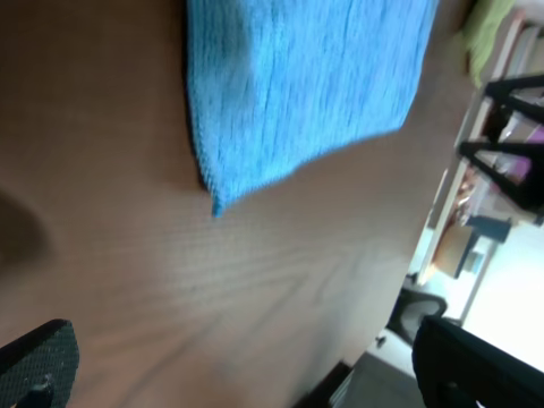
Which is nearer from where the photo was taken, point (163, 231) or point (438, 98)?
point (163, 231)

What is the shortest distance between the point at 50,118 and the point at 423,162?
0.555m

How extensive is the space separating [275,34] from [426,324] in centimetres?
12.7

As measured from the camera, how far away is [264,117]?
0.174 meters

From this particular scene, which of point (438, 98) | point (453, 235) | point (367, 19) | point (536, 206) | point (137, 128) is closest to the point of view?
point (137, 128)

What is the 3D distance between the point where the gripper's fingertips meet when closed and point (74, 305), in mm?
64

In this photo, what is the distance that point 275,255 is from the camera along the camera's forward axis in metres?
0.244

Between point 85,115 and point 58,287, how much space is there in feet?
0.185

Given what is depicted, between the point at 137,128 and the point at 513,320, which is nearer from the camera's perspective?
the point at 137,128

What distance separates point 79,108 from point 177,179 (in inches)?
1.95

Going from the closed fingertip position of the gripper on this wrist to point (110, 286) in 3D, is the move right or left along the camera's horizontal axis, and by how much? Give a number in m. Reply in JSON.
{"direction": "left", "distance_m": 0.050}

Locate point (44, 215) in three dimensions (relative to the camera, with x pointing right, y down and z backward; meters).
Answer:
(-0.067, 0.003, -0.102)

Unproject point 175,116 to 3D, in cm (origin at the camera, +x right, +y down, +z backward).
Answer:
(-3.5, -3.2, -13.1)

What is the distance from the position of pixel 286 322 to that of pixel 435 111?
1.205 ft

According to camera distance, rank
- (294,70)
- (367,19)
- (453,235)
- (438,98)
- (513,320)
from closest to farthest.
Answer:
1. (294,70)
2. (367,19)
3. (438,98)
4. (453,235)
5. (513,320)

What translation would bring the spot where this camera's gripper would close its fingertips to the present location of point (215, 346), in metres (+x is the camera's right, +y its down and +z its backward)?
(-0.024, 0.051, -0.121)

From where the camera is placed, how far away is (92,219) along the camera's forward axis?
4.56 inches

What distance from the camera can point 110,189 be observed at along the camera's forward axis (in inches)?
4.65

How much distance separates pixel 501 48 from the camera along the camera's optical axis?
3.407 ft

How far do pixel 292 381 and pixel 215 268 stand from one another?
9.89 inches

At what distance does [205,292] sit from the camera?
18.7cm

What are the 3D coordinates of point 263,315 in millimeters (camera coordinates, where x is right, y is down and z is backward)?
(-7, 79, -260)

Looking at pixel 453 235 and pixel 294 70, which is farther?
pixel 453 235

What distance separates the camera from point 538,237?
317.6 cm

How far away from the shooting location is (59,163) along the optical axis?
10.1 cm

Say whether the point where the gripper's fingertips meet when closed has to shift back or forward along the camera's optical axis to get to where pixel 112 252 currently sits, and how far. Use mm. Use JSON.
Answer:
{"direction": "forward", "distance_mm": 33}

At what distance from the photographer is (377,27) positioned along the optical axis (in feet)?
0.818
